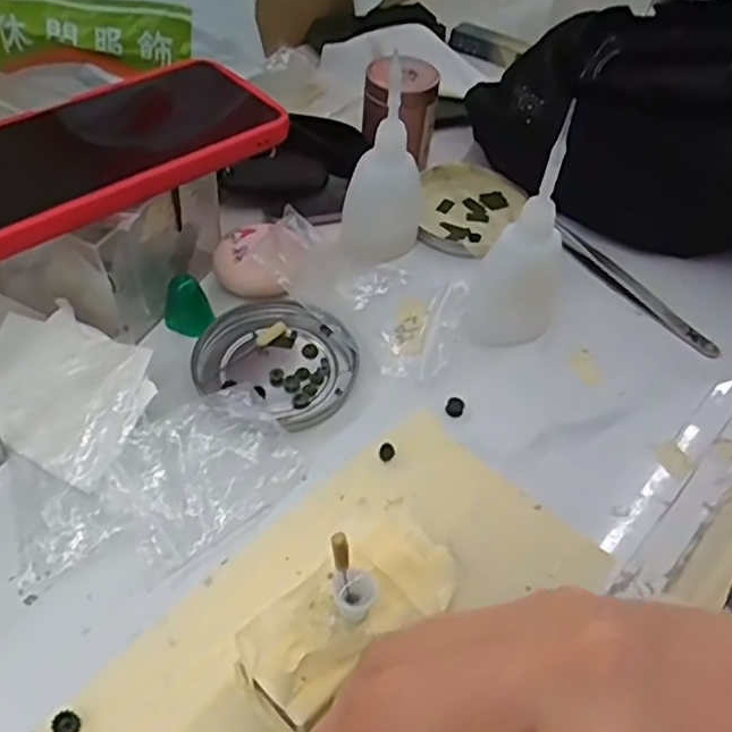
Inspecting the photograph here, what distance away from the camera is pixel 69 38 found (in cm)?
43.0

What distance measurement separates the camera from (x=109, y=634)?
26.3 centimetres

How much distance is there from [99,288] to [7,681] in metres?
0.163

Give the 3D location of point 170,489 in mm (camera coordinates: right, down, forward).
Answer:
(-82, 52, 292)

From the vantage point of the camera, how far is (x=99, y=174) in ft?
1.937

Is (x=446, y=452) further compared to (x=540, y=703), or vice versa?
(x=446, y=452)

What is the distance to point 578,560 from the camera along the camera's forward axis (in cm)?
29.7

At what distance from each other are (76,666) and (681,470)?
0.889ft

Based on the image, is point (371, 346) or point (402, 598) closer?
point (402, 598)

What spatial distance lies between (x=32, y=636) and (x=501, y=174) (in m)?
0.358

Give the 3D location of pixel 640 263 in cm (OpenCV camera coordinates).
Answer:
(16.2, -6.0, 41.5)

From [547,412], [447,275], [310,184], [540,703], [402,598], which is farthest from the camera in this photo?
[310,184]

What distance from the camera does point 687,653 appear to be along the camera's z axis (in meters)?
0.140

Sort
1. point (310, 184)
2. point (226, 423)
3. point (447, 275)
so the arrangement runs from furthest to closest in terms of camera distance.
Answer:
point (310, 184), point (447, 275), point (226, 423)

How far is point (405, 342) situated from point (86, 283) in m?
0.158

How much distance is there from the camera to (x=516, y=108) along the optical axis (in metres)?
0.424

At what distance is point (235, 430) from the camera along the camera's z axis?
1.000 ft

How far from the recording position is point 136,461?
11.57 inches

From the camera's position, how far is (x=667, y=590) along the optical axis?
0.288 metres

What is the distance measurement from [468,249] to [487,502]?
0.163 metres

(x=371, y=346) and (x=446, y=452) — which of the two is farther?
(x=371, y=346)

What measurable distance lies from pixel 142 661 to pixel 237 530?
60 mm

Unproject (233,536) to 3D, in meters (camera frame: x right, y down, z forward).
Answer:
(-0.055, 0.071, 0.291)
